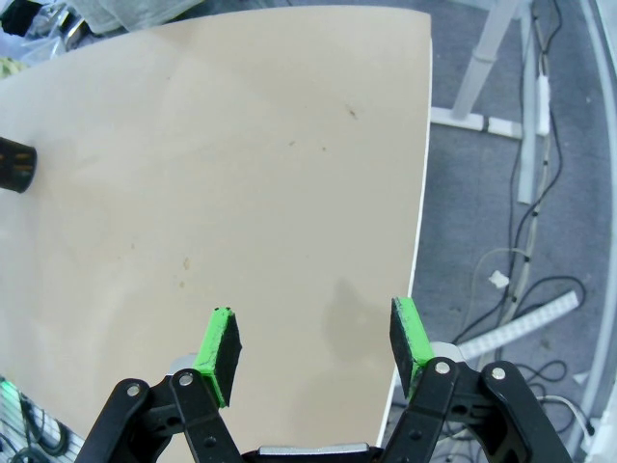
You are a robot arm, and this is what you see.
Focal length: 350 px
Is the spot at (589, 278) nearer the camera than the spot at (322, 52), or is it the reverse? Reply in plain English. The spot at (322, 52) is nearer.
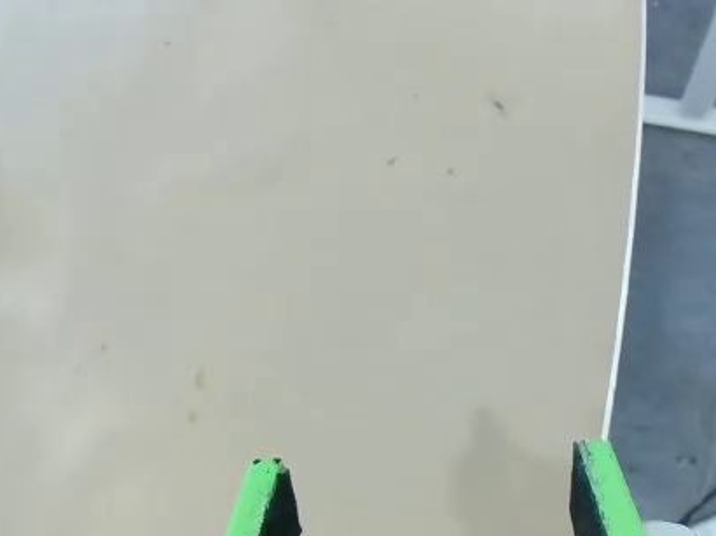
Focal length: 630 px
Is the spot at (709, 255) nearer the camera than the spot at (79, 178), or is it the reverse? Reply in plain English. The spot at (79, 178) is nearer.
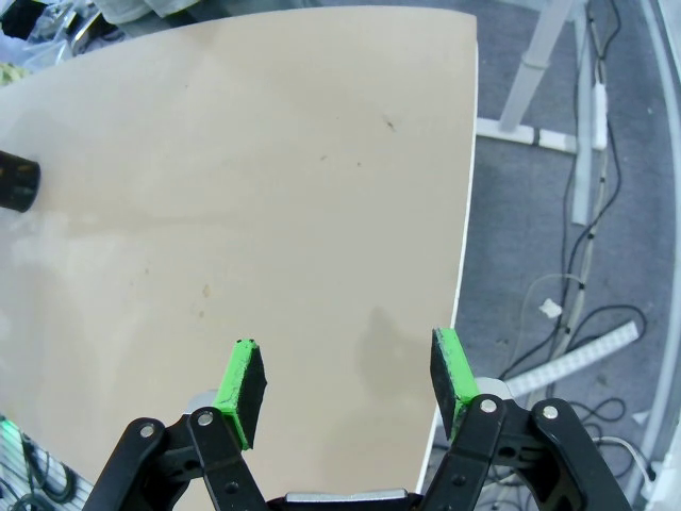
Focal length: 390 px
Is the spot at (49, 28) nearer the camera than the spot at (211, 357), or is it the reverse? Reply in plain English. The spot at (211, 357) is nearer.
